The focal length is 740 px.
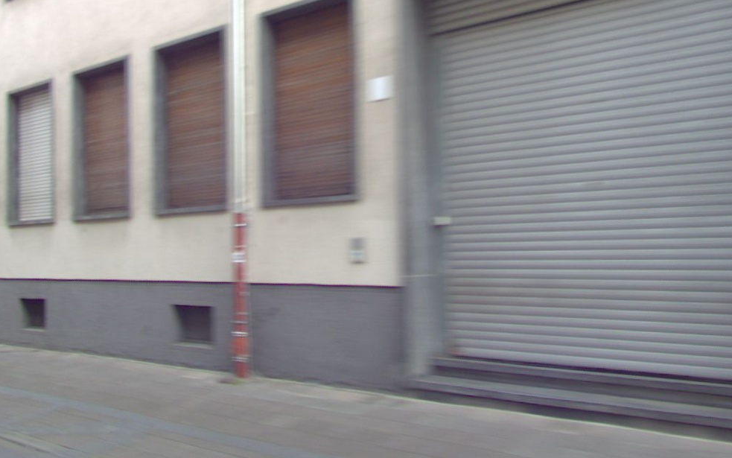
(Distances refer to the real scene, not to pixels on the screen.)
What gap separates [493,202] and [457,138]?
2.20 feet

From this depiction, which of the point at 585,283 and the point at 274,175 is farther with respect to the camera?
the point at 274,175

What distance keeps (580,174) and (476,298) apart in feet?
4.59

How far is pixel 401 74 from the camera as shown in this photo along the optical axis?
22.2ft

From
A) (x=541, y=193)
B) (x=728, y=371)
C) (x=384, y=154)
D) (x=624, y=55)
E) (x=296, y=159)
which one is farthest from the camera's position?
(x=296, y=159)

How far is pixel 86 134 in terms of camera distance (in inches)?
397

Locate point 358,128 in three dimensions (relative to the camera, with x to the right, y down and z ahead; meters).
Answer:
(-0.08, -0.94, 7.15)

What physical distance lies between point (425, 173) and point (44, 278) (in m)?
6.31

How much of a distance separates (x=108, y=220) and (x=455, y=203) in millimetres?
4948

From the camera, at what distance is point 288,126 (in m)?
7.90

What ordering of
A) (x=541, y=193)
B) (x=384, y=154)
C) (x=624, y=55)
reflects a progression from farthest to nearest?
(x=384, y=154), (x=541, y=193), (x=624, y=55)

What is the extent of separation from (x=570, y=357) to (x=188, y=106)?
5.24 m

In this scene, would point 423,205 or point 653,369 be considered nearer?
point 653,369

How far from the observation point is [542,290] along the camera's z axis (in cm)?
645

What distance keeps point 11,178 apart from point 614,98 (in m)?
8.97

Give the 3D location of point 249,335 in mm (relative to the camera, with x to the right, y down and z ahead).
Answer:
(-1255, 1116, 7910)

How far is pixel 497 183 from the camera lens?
6698mm

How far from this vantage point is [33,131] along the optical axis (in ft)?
36.0

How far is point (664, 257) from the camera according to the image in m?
5.89

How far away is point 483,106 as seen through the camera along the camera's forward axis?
22.4 feet

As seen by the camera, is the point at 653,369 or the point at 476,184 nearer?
the point at 653,369

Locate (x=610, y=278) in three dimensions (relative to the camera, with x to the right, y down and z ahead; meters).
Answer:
(1.96, 0.40, 6.16)

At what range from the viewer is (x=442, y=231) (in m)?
7.04
